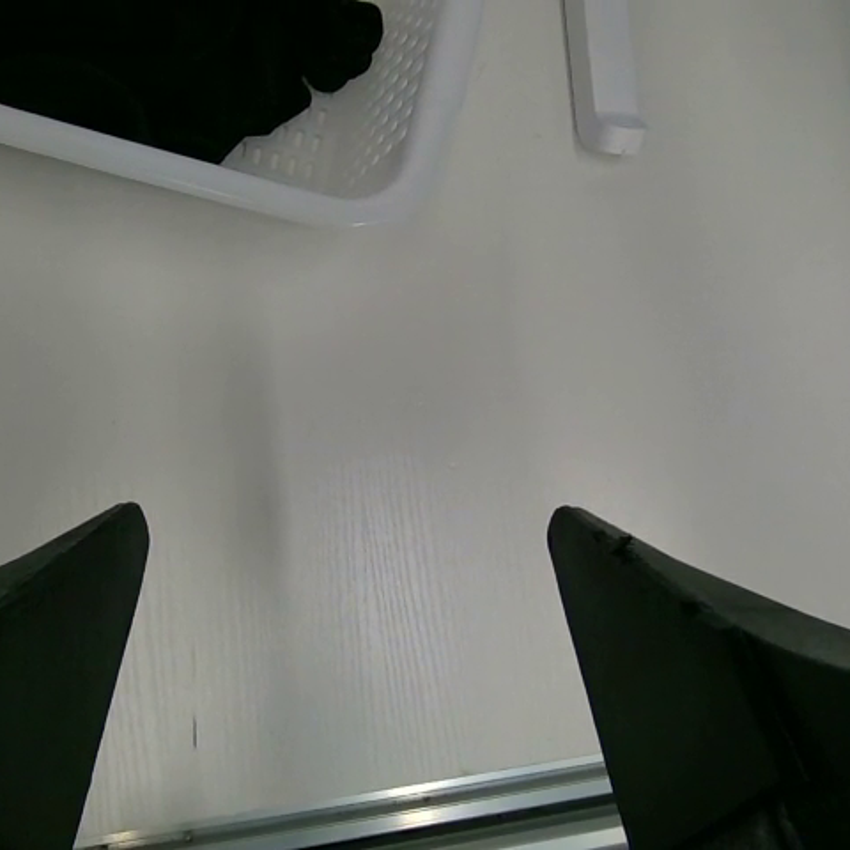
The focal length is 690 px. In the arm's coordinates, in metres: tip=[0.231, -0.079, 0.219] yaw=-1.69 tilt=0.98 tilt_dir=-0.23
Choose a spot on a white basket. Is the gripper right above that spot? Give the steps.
White basket: at (356, 160)
Where the gripper would land: (285, 512)
Offset right in the image ≈ 0.029 m
Offset up in the image ≈ 0.178 m
Image right, in the arm's axes = (cos(yaw), sin(yaw)) = (cos(-1.69), sin(-1.69)) = (-0.119, -0.993)
Image up, in the arm's axes = (-sin(yaw), cos(yaw)) = (0.993, -0.119)
Move = offset right * image right + offset up * image up = 0.029 * (-0.119, -0.993) + 0.178 * (0.993, -0.119) = (0.173, -0.050) m
Target = tip + move = (0.231, -0.079) + (0.173, -0.050) = (0.404, -0.129) m
Length of the move = sqrt(0.173^2 + (-0.050)^2) = 0.180 m
Lined up (within 0.02 m)? 0.180 >= 0.02, so no
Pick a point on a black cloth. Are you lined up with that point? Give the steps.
Black cloth: at (188, 78)
Where the gripper would land: (285, 512)
Offset right in the image ≈ -0.054 m
Offset up in the image ≈ 0.195 m
Image right, in the arm's axes = (cos(yaw), sin(yaw)) = (cos(-1.69), sin(-1.69)) = (-0.119, -0.993)
Image up, in the arm's axes = (-sin(yaw), cos(yaw)) = (0.993, -0.119)
Move = offset right * image right + offset up * image up = -0.054 * (-0.119, -0.993) + 0.195 * (0.993, -0.119) = (0.200, 0.030) m
Target = tip + move = (0.231, -0.079) + (0.200, 0.030) = (0.431, -0.049) m
Length of the move = sqrt(0.200^2 + 0.030^2) = 0.202 m
Lined up (within 0.02 m)? 0.202 >= 0.02, so no
